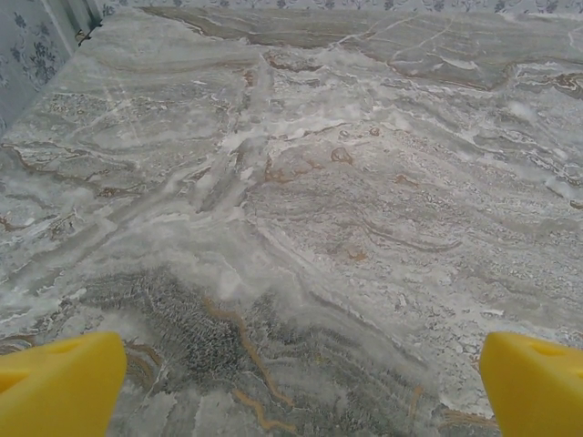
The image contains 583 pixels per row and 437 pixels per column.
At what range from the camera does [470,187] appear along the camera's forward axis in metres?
0.212

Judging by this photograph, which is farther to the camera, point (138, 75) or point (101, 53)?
point (101, 53)

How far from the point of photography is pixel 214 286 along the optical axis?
6.87 inches

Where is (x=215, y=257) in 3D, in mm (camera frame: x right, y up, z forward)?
(-42, -20, 185)

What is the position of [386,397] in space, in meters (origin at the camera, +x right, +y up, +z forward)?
(0.036, -0.072, 0.142)

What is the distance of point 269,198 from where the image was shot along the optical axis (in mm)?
208

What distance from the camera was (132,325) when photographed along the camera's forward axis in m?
0.163

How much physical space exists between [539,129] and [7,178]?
352 mm

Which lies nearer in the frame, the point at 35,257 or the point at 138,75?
the point at 35,257

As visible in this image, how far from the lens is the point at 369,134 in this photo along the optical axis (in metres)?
0.243

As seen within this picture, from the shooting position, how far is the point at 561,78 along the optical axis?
281 millimetres

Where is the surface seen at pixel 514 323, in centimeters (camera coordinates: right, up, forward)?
(9.9, -4.7, 16.0)

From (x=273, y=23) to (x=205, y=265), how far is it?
0.905 ft

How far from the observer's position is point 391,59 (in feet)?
0.996

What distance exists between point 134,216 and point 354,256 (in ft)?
0.411

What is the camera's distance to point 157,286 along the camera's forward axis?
175 millimetres

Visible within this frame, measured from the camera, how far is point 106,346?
8.4 cm

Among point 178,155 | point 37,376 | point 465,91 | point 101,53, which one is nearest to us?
point 37,376

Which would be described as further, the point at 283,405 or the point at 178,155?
the point at 178,155

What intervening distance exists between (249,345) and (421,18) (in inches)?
13.86

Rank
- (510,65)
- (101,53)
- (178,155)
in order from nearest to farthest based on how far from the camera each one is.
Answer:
(178,155)
(510,65)
(101,53)

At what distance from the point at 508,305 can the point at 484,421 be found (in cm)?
5.5

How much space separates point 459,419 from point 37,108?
333mm
